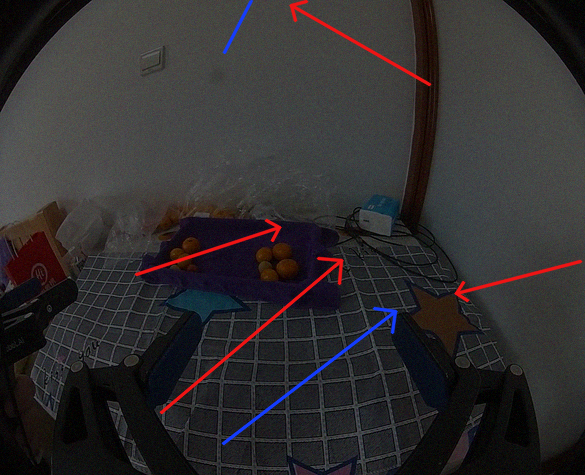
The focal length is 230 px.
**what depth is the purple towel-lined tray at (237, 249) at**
491 millimetres

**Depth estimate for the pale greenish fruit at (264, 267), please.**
414 millimetres

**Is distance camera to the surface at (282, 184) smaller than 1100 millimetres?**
Yes

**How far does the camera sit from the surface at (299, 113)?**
532 millimetres

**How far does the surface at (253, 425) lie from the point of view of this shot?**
204 millimetres

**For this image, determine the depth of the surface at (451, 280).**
424 millimetres

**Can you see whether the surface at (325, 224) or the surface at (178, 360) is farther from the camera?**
The surface at (325, 224)

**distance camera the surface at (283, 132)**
561 millimetres

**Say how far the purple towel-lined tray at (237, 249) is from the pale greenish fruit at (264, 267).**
111 millimetres

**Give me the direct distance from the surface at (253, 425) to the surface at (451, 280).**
483 millimetres

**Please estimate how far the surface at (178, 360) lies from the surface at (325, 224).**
529 millimetres

